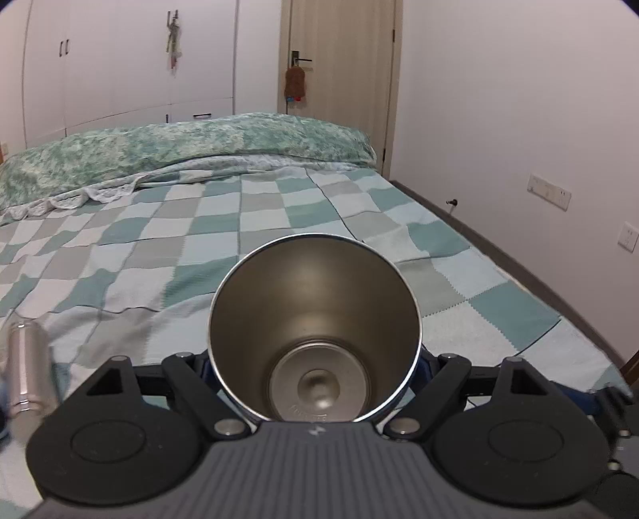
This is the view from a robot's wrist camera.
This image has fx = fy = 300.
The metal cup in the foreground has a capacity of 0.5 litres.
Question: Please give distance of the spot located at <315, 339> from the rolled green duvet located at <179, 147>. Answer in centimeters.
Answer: Roughly 83.6 centimeters.

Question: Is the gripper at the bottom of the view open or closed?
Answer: Open, around a metal cup

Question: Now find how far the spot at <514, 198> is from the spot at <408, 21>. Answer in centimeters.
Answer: Roughly 153.9 centimeters.

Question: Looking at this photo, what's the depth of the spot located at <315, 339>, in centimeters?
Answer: Roughly 16.2 centimeters.

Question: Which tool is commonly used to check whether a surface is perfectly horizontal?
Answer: A spirit level

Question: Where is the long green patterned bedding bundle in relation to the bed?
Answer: The green patterned bundle is lying on the far end of the bed.

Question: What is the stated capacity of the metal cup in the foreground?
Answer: 0.5 litres

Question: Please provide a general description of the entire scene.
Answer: The photo shows a bedroom with a bed covered by a green, grey and white patchwork spread, with white cabinets and a pale wooden door behind it. In the foreground, a black gripper is positioned around a shiny metal cup whose open end faces the camera. A plain pale wall with switch plates or sockets stands on the right.

